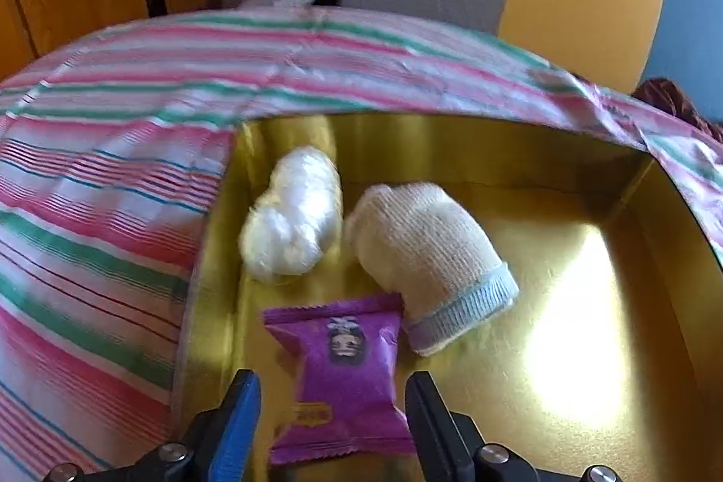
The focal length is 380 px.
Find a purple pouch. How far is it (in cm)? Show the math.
Position in the image: (345, 344)
Opposite edges: (329, 304), (342, 455)
Size in the image = sqrt((342 - 329)^2 + (455 - 304)^2) = 152 px
True size ≈ 5.7 cm
Depth = focal length * true size / size in the image = 380 * 5.7 / 152 = 14.2 cm
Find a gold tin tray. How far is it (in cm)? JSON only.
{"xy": [620, 358], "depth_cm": 16.1}
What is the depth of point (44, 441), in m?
0.135
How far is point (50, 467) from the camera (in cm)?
12.8
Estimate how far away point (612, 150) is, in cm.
18.5
